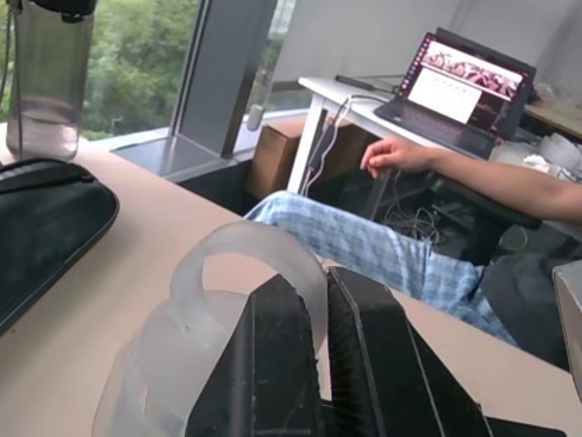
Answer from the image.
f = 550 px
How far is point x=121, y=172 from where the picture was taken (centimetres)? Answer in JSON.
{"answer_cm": 59.1}
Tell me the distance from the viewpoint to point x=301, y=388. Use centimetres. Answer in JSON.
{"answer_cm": 6.5}
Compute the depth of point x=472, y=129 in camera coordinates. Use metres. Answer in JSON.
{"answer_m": 1.267}
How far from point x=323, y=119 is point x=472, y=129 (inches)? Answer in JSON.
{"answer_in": 13.1}
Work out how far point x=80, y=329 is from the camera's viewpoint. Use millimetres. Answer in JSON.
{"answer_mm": 355}
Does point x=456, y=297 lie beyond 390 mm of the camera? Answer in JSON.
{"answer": true}
